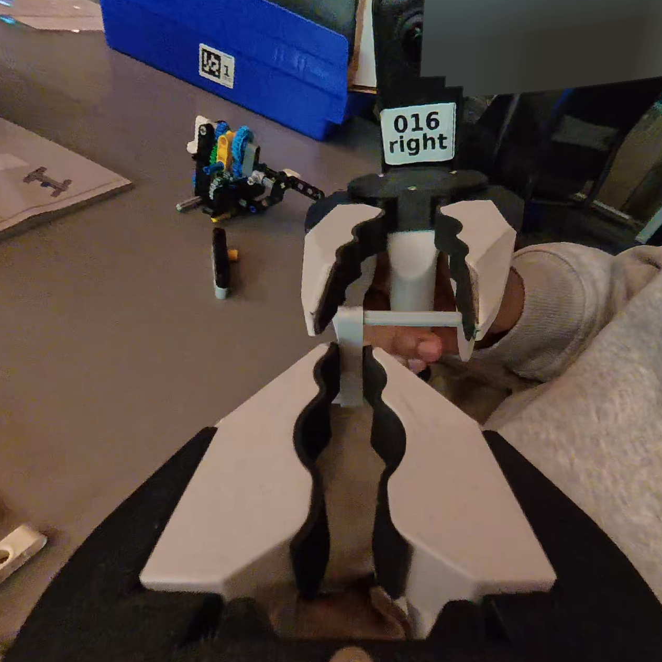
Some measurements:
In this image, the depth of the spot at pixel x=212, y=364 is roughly 8.8 inches.
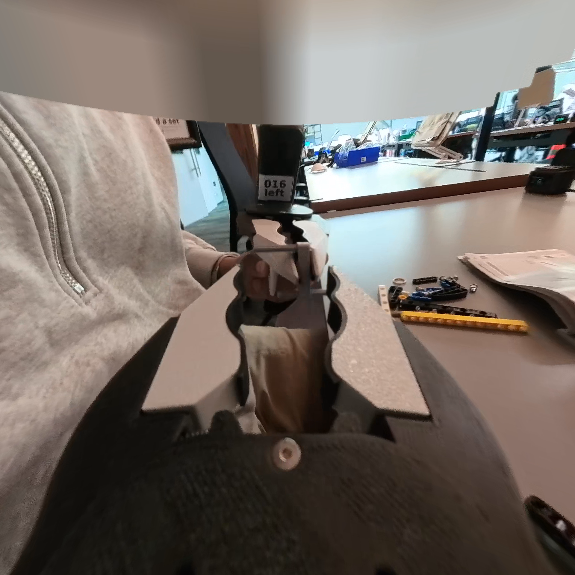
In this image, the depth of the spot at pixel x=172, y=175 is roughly 9.6 inches.
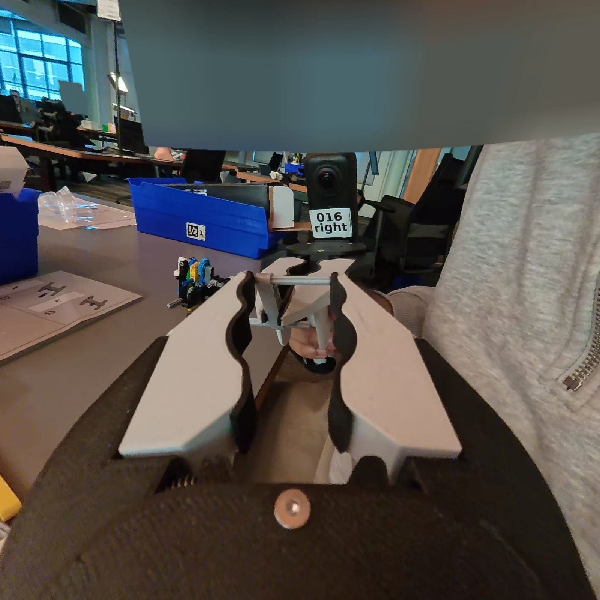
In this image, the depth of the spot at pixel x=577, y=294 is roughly 5.9 inches.
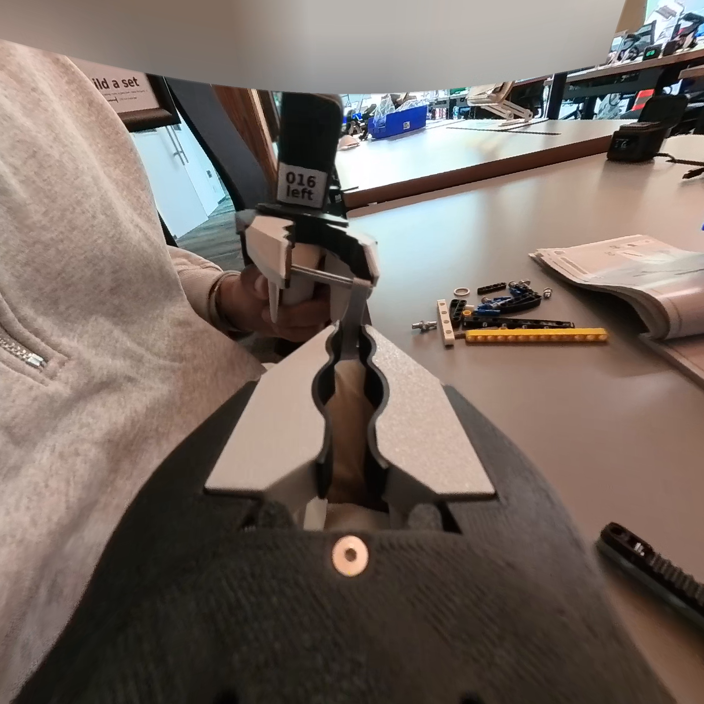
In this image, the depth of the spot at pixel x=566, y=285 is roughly 11.8 inches.
